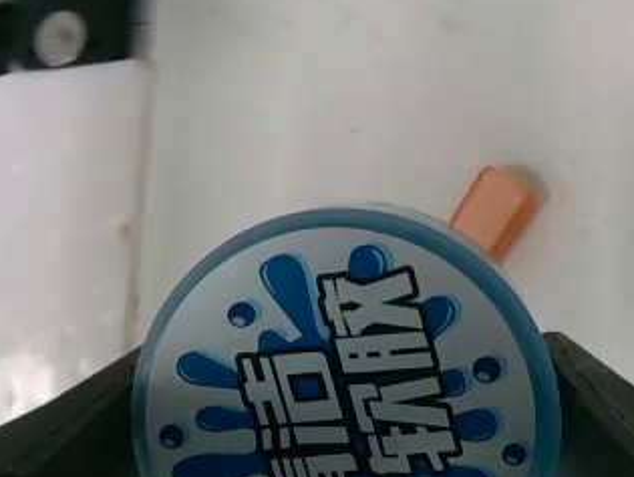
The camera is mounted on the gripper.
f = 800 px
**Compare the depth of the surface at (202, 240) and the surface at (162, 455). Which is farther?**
surface at (202, 240)

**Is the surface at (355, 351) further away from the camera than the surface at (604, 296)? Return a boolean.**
false

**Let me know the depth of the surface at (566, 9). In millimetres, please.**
342

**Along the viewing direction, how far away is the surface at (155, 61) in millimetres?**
432

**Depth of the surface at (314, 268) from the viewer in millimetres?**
114

